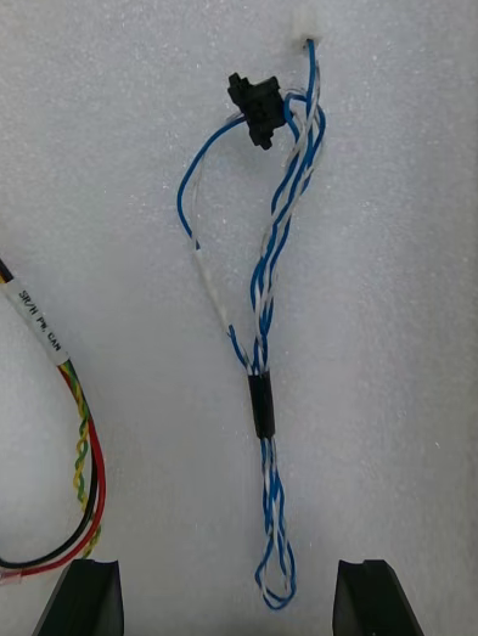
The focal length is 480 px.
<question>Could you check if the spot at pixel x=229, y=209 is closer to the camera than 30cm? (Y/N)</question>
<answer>Y</answer>
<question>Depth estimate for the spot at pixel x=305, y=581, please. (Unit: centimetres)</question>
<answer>Approximately 14.9cm</answer>
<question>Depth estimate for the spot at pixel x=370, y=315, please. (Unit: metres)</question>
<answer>Approximately 0.126m</answer>
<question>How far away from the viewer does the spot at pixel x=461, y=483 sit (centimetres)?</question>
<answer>Approximately 14.1cm</answer>
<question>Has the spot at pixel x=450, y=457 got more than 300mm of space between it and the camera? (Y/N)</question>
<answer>N</answer>
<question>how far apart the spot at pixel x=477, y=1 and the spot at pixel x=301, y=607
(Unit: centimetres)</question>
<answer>Approximately 17.2cm</answer>
